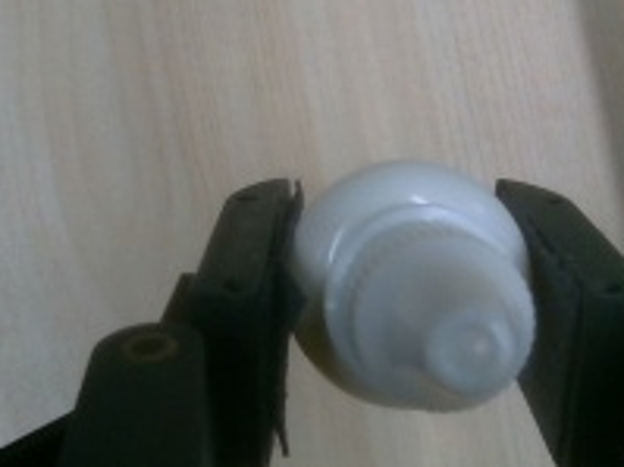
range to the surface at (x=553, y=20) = 15.8 cm
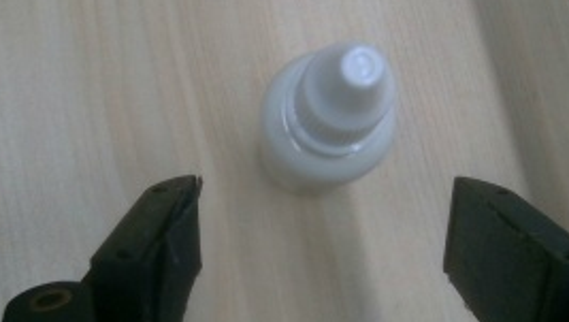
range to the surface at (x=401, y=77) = 15.6 cm
